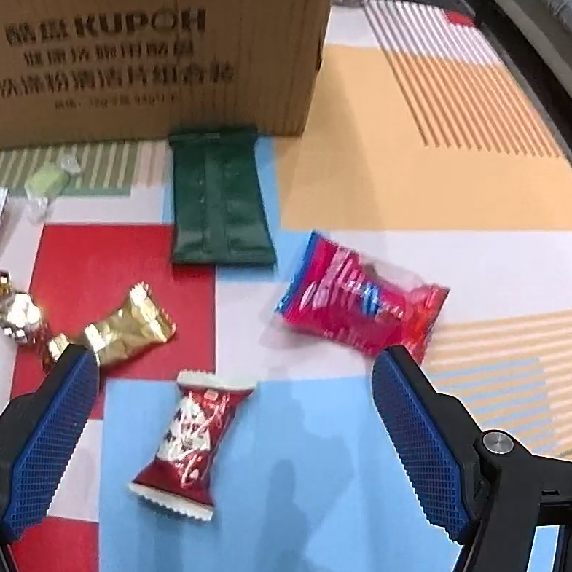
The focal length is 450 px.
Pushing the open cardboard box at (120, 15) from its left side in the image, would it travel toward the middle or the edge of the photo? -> the middle
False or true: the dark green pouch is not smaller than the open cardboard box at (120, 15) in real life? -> false
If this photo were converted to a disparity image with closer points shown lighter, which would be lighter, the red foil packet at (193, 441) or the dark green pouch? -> the red foil packet
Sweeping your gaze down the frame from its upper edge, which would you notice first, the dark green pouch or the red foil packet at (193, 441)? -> the dark green pouch
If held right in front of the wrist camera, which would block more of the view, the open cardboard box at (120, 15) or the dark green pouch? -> the open cardboard box
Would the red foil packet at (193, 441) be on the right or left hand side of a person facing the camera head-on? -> right
